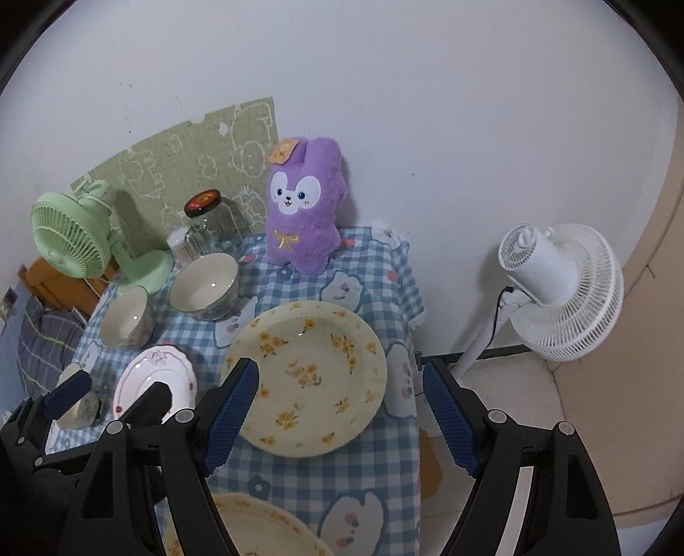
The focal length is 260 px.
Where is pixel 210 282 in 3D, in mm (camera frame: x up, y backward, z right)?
(19, -409, -220)

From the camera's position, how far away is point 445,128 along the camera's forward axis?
0.353 m

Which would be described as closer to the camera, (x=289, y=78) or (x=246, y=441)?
(x=246, y=441)

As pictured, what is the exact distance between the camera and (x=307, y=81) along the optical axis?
30.5cm

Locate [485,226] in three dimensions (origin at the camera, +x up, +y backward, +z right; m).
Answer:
(0.149, -0.503, 0.320)

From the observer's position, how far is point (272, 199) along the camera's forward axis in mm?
391

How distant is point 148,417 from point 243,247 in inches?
17.14

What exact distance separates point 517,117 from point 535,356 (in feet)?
3.657

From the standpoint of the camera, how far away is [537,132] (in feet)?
1.048

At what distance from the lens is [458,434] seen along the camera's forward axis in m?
0.074

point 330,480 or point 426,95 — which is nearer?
point 330,480

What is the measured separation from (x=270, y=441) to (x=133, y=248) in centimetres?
63.2

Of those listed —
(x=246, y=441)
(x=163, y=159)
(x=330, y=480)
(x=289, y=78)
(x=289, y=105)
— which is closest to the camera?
(x=330, y=480)

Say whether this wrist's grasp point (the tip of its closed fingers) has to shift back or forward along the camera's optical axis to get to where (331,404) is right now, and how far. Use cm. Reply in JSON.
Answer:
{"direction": "forward", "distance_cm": 16.3}

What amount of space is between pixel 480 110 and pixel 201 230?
52.6 cm

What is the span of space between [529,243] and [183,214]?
67.4 centimetres

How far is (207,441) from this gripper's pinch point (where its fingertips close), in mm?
78

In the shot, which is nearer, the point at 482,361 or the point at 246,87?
the point at 246,87

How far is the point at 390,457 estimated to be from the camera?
0.821 ft

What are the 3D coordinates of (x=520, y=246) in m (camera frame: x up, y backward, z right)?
(0.080, -0.367, 0.306)

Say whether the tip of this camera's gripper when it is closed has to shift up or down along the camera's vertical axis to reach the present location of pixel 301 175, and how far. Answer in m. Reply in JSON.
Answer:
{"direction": "up", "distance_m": 0.212}

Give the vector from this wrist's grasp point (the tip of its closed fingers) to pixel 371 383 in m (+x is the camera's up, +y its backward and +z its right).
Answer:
(-0.063, -0.153, 0.034)

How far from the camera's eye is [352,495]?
225 mm

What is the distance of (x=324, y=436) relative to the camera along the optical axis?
0.248m

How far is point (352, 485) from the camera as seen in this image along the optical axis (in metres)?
0.233

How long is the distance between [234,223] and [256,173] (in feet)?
0.331

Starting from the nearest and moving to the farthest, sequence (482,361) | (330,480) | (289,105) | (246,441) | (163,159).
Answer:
(330,480), (246,441), (289,105), (163,159), (482,361)
